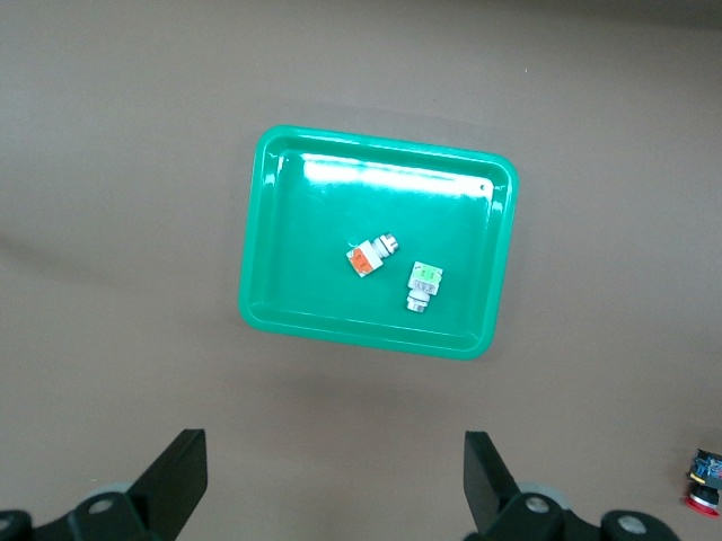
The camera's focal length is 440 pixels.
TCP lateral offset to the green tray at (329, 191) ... Left by 3.6 cm
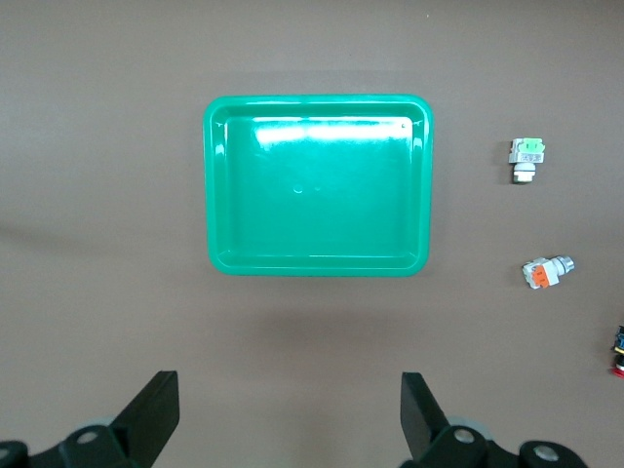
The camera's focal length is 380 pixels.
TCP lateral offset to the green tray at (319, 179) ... Right by 1.6 cm
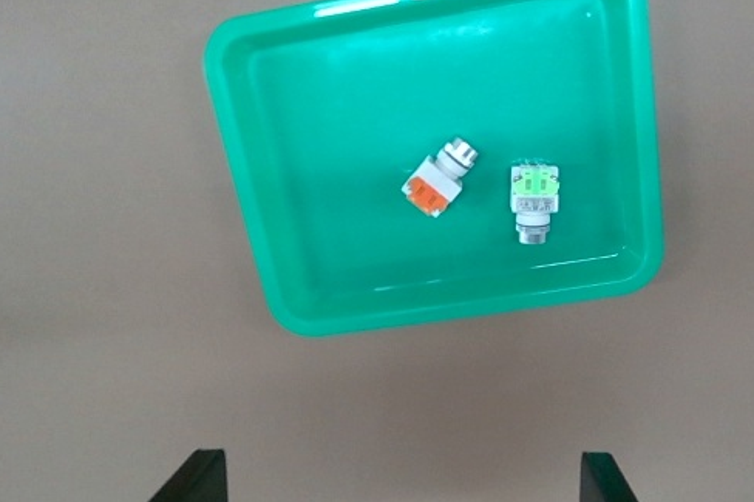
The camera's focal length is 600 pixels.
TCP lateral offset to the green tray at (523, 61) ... Right by 7.2 cm
